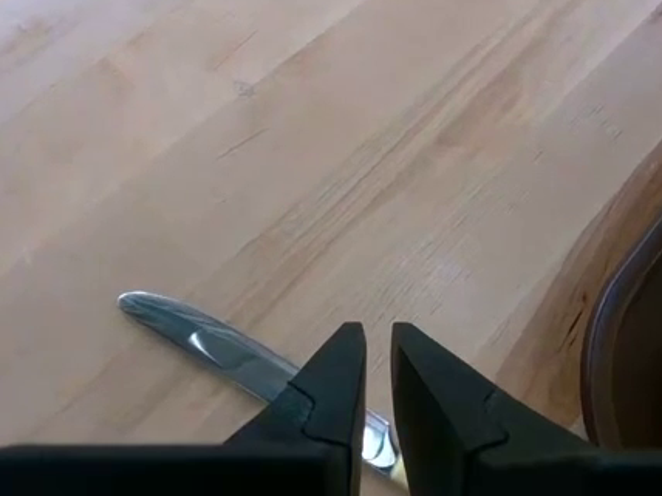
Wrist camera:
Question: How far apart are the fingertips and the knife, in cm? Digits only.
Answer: 8.1

